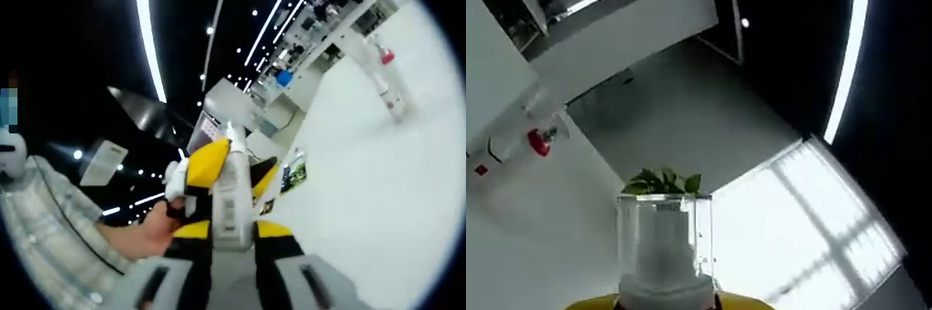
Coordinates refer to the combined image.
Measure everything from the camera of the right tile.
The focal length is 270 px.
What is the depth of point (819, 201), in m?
2.36
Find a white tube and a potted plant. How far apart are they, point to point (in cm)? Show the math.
White tube: at (488, 156), depth ~ 28.5 cm
Potted plant: at (662, 184), depth ~ 111.3 cm
Offset in the image plane ~ 22.4 cm
Depth offset = 111.3 - 28.5 = 82.8 cm
Distance = sqrt(offset in the image plane**2 + depth offset**2) = sqrt(22.4**2 + 82.8**2) = 85.8 cm
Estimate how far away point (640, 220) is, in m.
0.09
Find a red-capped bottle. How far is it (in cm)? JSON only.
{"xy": [539, 142], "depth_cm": 34.1}
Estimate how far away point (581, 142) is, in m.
1.21
